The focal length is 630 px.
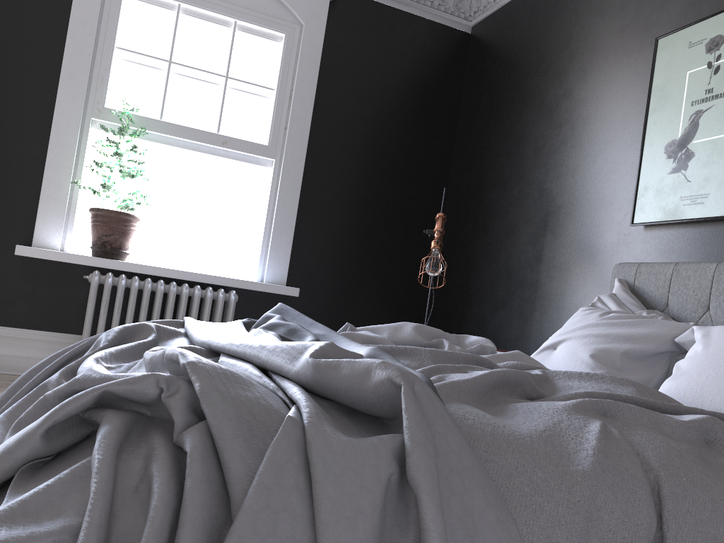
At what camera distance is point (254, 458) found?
3.05 feet

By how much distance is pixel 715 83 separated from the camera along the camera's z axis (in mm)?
3126

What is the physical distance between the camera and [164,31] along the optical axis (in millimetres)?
4709

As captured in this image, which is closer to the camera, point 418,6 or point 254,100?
point 254,100

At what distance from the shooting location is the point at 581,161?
4.05m

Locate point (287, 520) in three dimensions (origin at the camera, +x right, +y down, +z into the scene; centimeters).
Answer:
(-10, 32, 86)

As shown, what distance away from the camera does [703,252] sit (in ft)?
10.2

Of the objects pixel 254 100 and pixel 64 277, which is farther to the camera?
pixel 254 100

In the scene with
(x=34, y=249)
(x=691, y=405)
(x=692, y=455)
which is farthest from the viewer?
(x=34, y=249)

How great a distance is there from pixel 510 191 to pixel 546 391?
3020mm

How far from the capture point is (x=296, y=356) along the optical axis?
3.93 feet

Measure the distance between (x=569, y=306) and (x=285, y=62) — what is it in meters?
2.92

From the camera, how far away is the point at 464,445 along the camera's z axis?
1053 mm

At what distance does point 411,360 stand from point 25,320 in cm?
352

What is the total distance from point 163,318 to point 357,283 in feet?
5.38

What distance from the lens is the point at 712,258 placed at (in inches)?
120

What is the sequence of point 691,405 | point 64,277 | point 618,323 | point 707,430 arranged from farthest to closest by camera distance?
point 64,277
point 618,323
point 691,405
point 707,430

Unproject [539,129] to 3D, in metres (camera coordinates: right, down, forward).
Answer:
(1.28, -1.12, 4.54)

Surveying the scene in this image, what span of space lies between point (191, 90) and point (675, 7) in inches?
130

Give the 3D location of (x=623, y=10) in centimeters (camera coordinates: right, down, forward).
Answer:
(163, -170, 390)

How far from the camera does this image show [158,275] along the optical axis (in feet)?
14.9

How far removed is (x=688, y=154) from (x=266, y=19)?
10.9ft

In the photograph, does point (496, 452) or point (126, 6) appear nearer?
point (496, 452)
